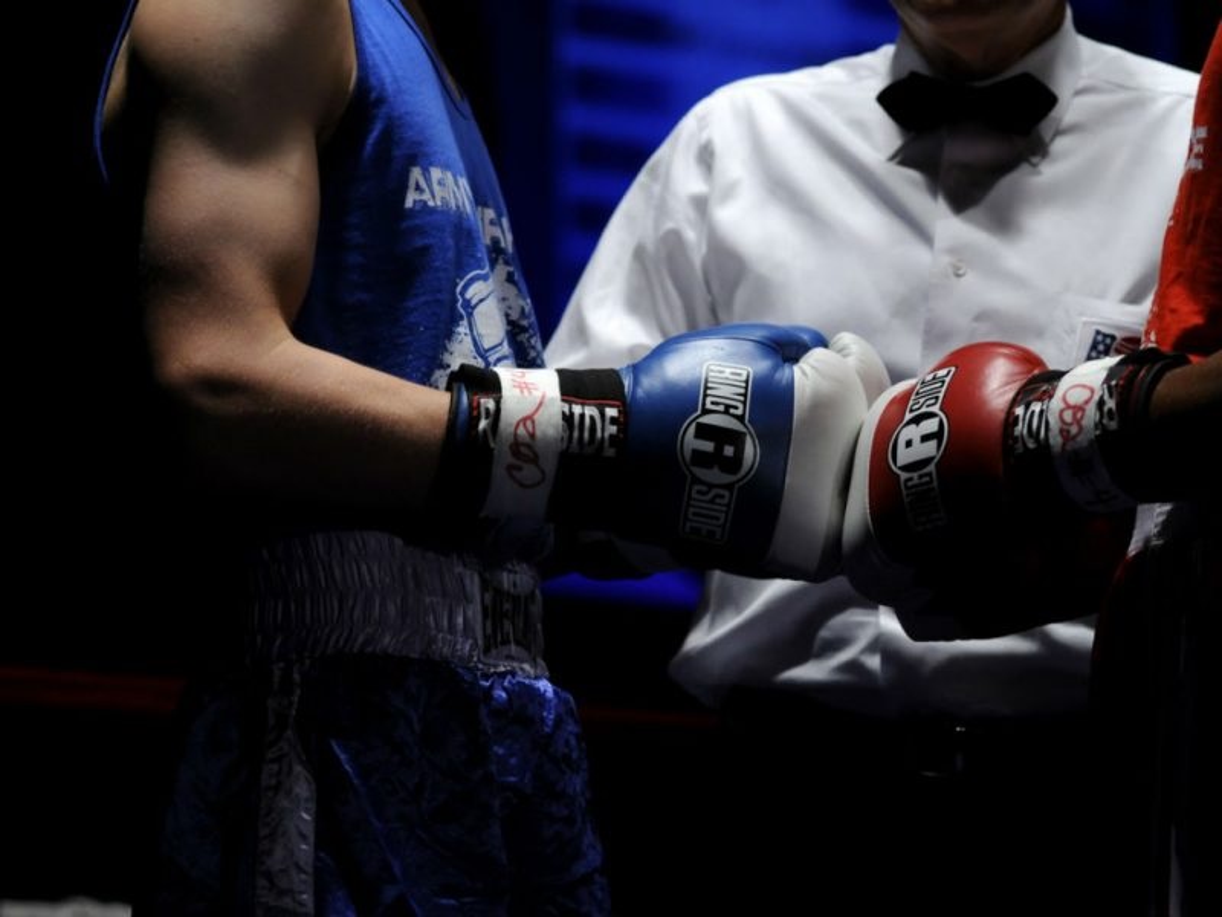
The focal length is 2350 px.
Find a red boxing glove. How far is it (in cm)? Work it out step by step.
Pixel: (996, 486)
Opposite edges: (859, 590), (1179, 358)
Span in pixels = sqrt((1179 - 859)^2 + (590 - 358)^2) = 395 px
Actual span: about 25.8 cm
Distance from the camera = focal length * actual span / span in pixels = 2350 * 25.8 / 395 = 153.5 cm
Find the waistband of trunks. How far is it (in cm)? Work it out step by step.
Pixel: (391, 601)
Opposite edges: (254, 589), (541, 619)
Span in pixels = sqrt((541 - 254)^2 + (619 - 589)^2) = 289 px
Actual span: about 19.9 cm
Distance from the camera = focal length * actual span / span in pixels = 2350 * 19.9 / 289 = 161.8 cm
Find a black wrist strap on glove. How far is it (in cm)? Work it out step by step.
Pixel: (533, 442)
Opposite edges: (443, 451), (623, 434)
Span in pixels = sqrt((623 - 443)^2 + (451 - 434)^2) = 181 px
Actual span: about 11.9 cm
Distance from the camera = focal length * actual span / span in pixels = 2350 * 11.9 / 181 = 154.5 cm
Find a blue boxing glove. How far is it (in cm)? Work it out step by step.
Pixel: (680, 447)
Opposite edges: (448, 447), (854, 443)
Span in pixels = sqrt((854 - 448)^2 + (447 - 443)^2) = 406 px
Actual span: about 26.8 cm
Distance from the camera = focal length * actual span / span in pixels = 2350 * 26.8 / 406 = 155.1 cm
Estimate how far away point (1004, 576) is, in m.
1.550
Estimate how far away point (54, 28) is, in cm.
234.5
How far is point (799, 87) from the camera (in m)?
2.214
